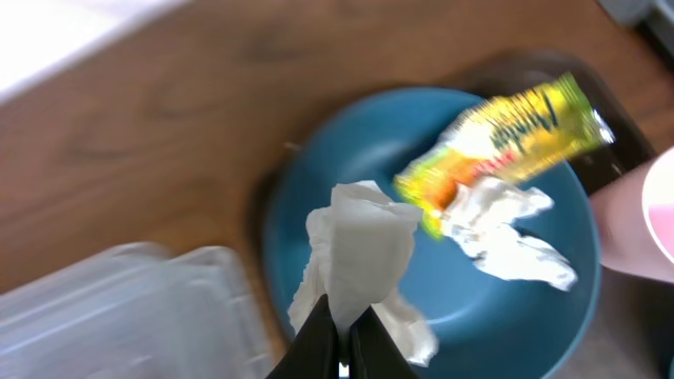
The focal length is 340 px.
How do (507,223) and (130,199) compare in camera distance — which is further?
(130,199)

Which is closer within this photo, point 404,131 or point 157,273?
point 404,131

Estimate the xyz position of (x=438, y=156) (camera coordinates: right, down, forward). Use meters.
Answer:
(0.067, -0.023, 0.233)

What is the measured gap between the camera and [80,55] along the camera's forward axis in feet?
1.141

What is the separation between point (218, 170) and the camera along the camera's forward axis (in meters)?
0.299

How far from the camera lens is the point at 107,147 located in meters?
0.319

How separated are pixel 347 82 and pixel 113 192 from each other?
233 mm

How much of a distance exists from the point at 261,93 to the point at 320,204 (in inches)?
4.92

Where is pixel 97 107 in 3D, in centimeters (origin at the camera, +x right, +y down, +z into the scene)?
(-23.7, -8.0, 33.1)

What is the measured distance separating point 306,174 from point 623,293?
0.237m

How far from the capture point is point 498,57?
290 millimetres

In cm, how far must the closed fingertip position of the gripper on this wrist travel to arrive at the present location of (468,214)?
16.0

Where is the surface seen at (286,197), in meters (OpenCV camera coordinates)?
(-0.036, 0.005, 0.235)

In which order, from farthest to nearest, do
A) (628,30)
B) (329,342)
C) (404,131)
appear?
(628,30)
(404,131)
(329,342)

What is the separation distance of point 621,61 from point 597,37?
28 millimetres

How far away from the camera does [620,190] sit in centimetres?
19.6

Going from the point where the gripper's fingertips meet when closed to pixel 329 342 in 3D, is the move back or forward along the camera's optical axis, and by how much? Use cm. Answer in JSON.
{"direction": "back", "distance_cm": 2.9}

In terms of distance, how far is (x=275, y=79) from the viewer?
31.2cm

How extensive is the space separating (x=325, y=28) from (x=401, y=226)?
0.914 feet

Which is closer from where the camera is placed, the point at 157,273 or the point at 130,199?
the point at 157,273

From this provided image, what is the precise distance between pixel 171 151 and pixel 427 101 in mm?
227

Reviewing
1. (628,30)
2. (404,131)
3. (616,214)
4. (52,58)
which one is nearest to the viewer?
(616,214)

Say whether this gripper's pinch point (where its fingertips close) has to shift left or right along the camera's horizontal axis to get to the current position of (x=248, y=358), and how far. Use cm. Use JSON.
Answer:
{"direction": "left", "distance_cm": 6.8}

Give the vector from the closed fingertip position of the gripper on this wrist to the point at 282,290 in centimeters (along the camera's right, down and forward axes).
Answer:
(-3.6, 3.1, 12.6)

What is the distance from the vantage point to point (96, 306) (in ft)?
0.922

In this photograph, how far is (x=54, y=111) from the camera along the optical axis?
33.6cm

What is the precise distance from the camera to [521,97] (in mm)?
214
